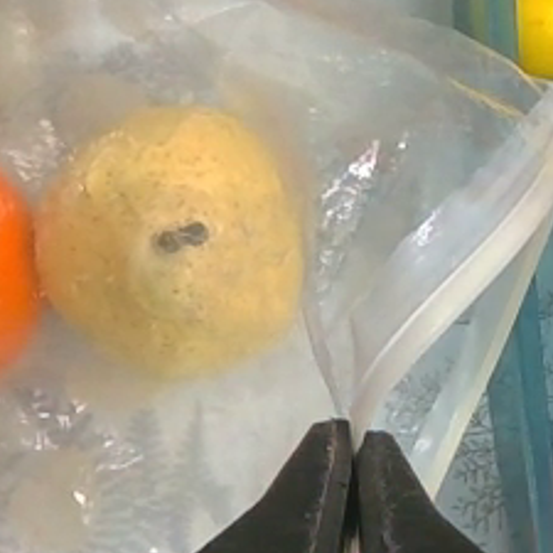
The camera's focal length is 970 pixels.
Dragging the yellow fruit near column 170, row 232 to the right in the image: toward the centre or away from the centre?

toward the centre

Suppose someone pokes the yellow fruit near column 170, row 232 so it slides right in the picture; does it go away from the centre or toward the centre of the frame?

toward the centre

